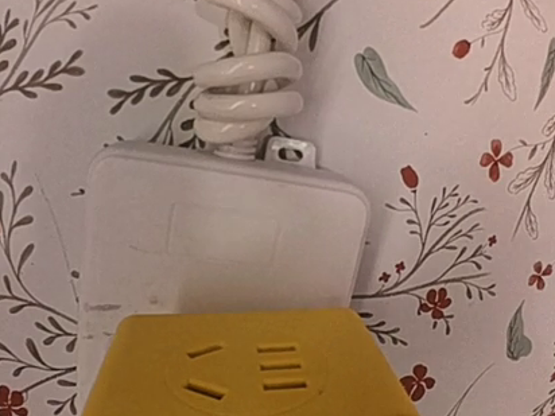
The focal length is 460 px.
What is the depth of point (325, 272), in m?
0.129
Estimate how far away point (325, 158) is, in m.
0.147
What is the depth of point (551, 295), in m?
0.165
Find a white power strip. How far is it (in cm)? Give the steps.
Location: (196, 233)
Endpoints: (83, 273), (351, 291)
Span in the image = sqrt((351 - 83)^2 + (291 - 273)^2) = 269 px
Actual span ≈ 7.8 cm
Depth = focal length * actual span / span in the image = 460 * 7.8 / 269 = 13.3 cm
